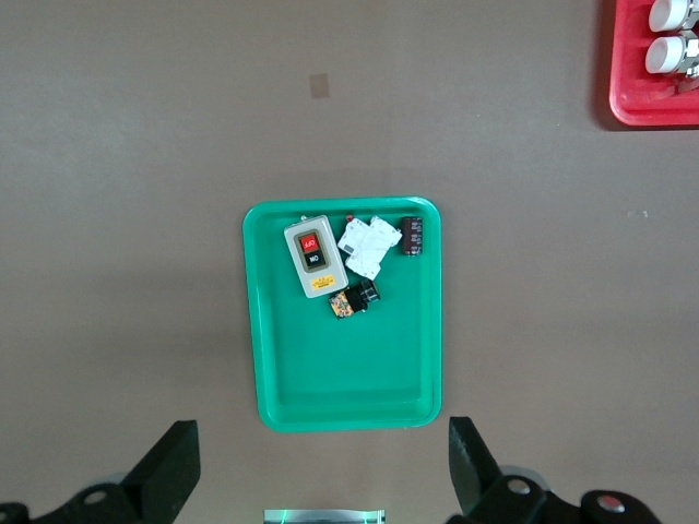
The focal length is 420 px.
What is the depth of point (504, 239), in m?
0.59
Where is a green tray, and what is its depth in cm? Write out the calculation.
Location: (350, 382)
Opposite edges: (340, 199), (351, 429)
Size in pixels = sqrt((351 - 340)^2 + (429 - 199)^2) = 230 px
Physical size: about 33.2 cm
Distance = focal length * physical size / size in pixels = 420 * 33.2 / 230 = 60.6 cm
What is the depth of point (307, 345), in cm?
61.9
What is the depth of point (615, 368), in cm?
63.2
